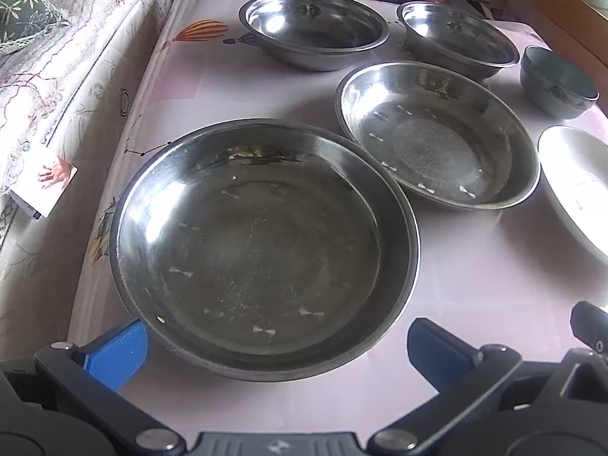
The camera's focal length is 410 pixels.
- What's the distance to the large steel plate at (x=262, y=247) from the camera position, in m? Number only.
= 0.285
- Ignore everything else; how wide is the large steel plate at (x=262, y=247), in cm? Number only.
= 19.6
